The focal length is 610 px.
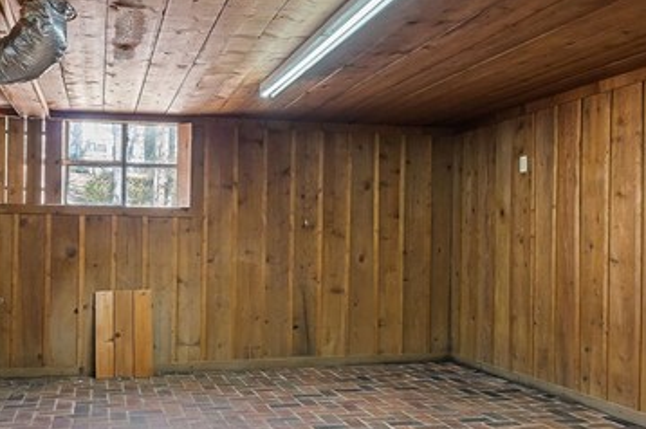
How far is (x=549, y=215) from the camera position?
506cm

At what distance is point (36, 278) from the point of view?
4910mm

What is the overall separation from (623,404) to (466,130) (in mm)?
2731

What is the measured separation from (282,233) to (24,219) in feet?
7.53

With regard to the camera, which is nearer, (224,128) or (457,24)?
(457,24)

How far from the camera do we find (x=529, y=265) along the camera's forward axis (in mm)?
5258

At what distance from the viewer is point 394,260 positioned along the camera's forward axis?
237 inches

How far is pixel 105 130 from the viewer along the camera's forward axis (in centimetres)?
532

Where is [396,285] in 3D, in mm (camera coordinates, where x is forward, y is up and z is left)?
(6030, -686, -674)

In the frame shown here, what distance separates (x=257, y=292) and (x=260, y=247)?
0.42m

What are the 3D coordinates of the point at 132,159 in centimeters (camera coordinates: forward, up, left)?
(539, 51, 175)

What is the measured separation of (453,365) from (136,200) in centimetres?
334

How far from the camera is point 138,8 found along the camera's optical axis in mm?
2735

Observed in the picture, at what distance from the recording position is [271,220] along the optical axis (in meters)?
5.63

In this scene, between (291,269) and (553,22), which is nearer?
(553,22)

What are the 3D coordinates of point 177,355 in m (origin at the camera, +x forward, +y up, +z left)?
(5.27, -1.26, 1.29)

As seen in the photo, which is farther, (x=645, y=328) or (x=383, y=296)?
(x=383, y=296)

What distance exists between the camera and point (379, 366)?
5.77 m

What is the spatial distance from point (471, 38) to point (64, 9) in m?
2.08

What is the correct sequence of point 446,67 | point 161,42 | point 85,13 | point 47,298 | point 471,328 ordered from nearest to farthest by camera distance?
point 85,13 < point 161,42 < point 446,67 < point 47,298 < point 471,328

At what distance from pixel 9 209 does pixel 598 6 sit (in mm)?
4383

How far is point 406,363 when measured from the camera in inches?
235

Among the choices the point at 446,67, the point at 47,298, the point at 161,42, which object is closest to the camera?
the point at 161,42
